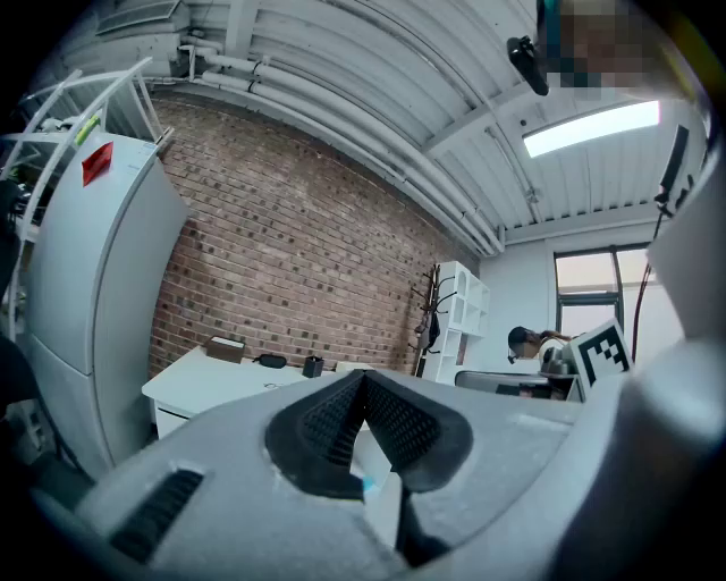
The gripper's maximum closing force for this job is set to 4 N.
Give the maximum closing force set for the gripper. 4 N
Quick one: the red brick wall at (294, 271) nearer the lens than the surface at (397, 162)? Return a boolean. True
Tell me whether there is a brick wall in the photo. Yes, a brick wall is visible in the background.
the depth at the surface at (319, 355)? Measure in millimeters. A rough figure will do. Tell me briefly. The range from the camera to the surface at (319, 355) is 1158 mm.
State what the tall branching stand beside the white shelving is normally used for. It is normally used for hanging coats, hats and bags.
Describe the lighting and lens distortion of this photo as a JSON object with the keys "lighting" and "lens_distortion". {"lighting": "bright indoor light", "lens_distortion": "strong fisheye"}
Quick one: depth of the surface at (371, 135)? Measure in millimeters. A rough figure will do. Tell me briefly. The surface at (371, 135) lies at roughly 1149 mm from the camera.
